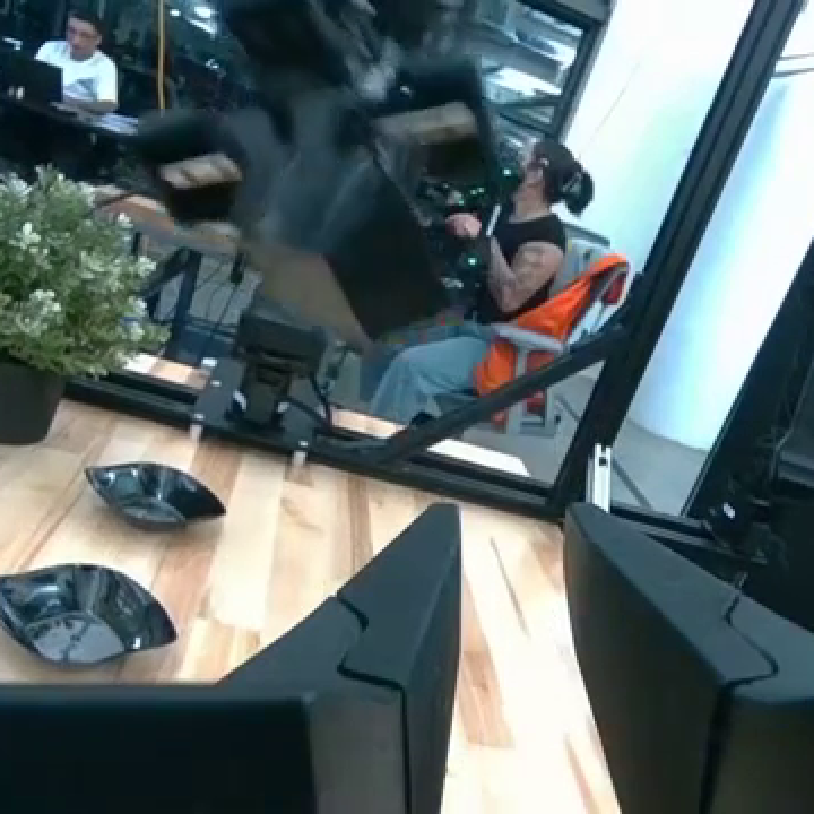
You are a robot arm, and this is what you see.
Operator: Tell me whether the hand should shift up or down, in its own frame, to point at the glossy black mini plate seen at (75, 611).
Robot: Down.
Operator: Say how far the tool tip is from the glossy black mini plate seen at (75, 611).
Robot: 406 mm.
